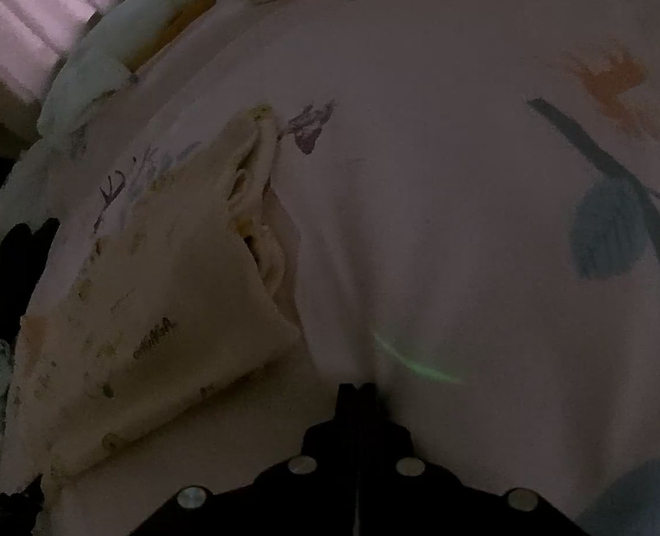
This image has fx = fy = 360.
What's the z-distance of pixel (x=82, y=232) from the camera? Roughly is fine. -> about 47 centimeters
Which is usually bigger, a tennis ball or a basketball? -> A basketball is bigger than a tennis ball.
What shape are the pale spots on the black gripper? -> The pale spots on the gripper are round.
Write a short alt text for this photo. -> A dim view of a folded cloth on a bed, with a dark gripper at the bottom edge.
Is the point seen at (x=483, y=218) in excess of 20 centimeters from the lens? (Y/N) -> N
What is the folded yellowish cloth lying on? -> a patterned bed sheet
